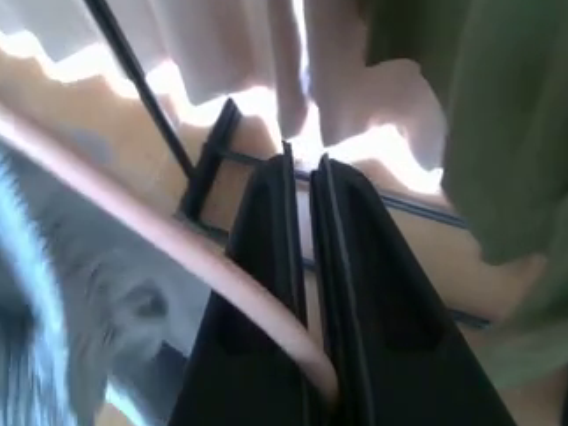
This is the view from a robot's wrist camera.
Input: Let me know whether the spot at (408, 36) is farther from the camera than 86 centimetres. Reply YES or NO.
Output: NO.
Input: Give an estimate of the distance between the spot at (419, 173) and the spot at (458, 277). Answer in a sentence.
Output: My estimate is 20.2 centimetres.
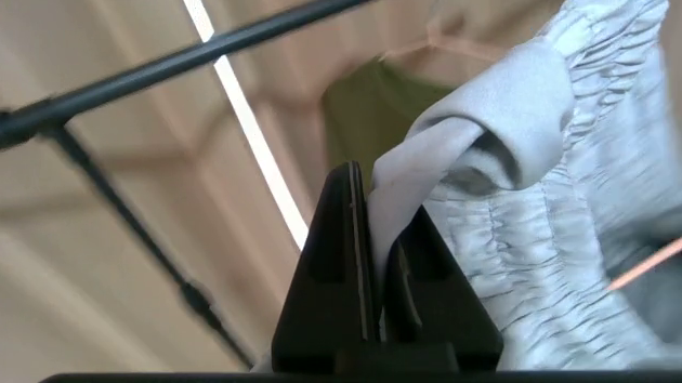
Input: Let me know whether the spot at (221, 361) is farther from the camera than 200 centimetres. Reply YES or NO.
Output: NO.
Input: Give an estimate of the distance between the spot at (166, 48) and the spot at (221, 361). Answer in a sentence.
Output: My estimate is 79.7 centimetres.
